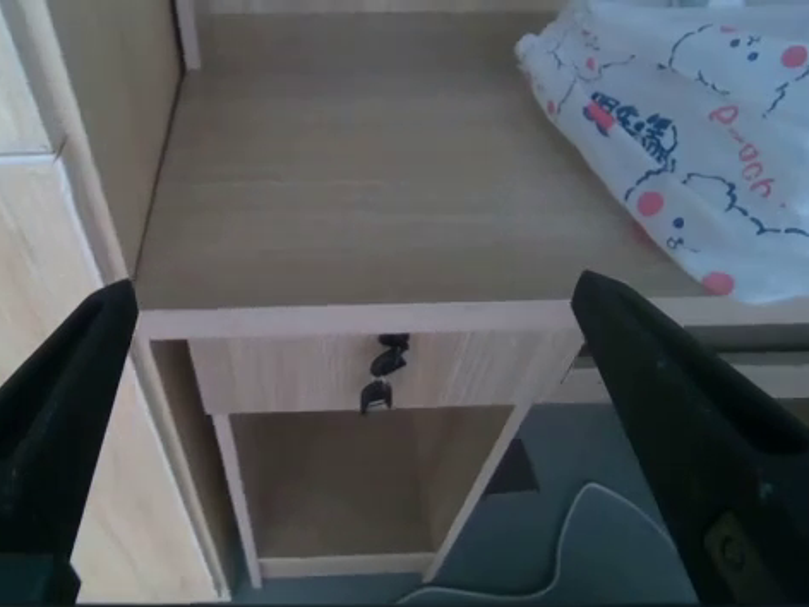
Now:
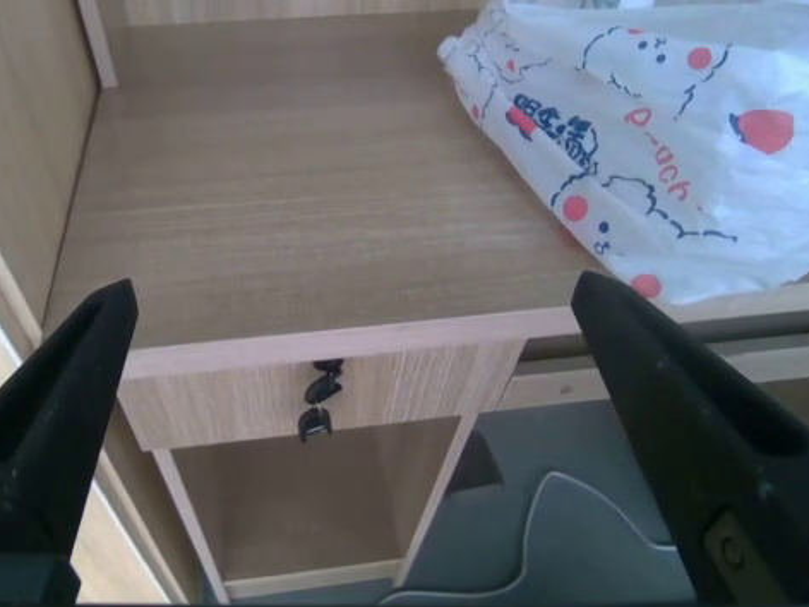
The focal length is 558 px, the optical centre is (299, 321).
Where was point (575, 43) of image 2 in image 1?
[662, 41]
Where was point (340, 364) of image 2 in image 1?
[406, 339]
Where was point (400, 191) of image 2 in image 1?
[472, 180]
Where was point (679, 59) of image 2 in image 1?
[773, 57]
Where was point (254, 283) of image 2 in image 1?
[330, 257]
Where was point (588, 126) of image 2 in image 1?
[669, 123]
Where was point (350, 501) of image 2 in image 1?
[387, 492]
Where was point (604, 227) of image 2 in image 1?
[678, 223]
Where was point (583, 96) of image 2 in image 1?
[666, 94]
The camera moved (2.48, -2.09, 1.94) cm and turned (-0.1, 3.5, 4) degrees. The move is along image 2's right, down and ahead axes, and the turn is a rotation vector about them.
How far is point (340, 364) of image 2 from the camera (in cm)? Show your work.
Same point in image 1: (406, 339)
Lens distortion: small
Without the rotation = (406, 339) rotated by (0.1, -3.5, -4) degrees = (372, 332)
Disparity in x = 372 - 340 = 32 px
Pixels from centre = 372 - 299 = 73 px
Depth = (focal length × move right - pixels from centre × move ahead) / disparity = (558 × 2.48 - 73 × 1.94) / 32 = (1383.84 - 141.62) / 32 = 1242.22 / 32 = 38.8 cm
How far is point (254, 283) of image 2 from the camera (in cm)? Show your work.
Same point in image 1: (330, 257)
Lens distortion: small
Without the rotation = (330, 257) rotated by (0.1, -3.5, -4) degrees = (291, 255)
Disparity in x = 291 - 254 = 37 px
Pixels from centre = 291 - 299 = -8 px
Depth = (focal length × move right - pixels from centre × move ahead) / disparity = (558 × 2.48 - (-8) × 1.94) / 37 = (1383.84 - (-15.52)) / 37 = 1399.36 / 37 = 37.8 cm
